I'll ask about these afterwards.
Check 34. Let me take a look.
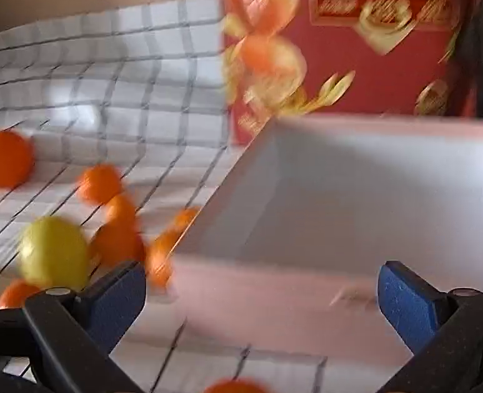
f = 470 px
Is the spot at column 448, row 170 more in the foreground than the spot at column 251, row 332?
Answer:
no
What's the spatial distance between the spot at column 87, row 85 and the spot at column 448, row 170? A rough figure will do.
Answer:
~16 in
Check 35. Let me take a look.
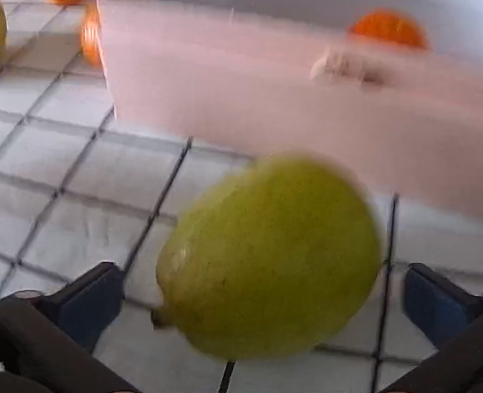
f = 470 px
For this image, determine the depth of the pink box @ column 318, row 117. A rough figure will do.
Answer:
~7 in
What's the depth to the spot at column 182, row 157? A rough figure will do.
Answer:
~8 in
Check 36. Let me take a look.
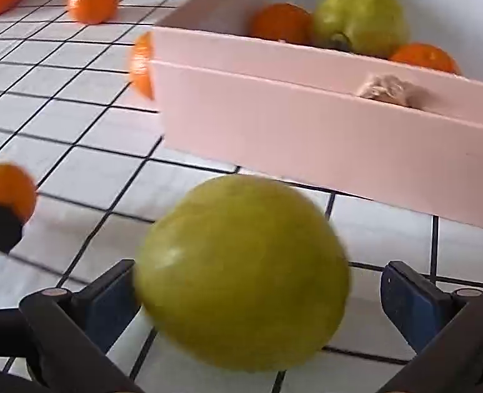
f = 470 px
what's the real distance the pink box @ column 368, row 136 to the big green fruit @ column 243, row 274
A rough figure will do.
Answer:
~4 in
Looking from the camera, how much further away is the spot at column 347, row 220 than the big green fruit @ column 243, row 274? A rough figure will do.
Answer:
~4 in
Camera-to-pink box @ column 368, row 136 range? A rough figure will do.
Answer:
~7 in
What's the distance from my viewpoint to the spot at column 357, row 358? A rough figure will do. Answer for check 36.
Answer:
~6 in
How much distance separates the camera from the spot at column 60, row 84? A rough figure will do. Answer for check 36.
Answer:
~12 in
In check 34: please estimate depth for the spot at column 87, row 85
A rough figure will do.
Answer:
~21 in
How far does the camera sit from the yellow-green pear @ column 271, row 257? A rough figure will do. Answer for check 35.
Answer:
~4 in
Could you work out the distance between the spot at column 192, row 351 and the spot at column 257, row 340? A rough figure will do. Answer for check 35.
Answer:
~2 in
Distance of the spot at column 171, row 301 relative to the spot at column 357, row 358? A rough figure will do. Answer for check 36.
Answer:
~3 in
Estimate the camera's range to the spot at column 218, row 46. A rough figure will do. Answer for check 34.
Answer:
~20 in
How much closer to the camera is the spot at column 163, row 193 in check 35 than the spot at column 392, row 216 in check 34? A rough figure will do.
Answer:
7 in
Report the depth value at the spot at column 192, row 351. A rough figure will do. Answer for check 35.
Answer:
~6 in
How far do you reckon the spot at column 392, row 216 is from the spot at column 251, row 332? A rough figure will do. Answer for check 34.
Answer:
~6 in
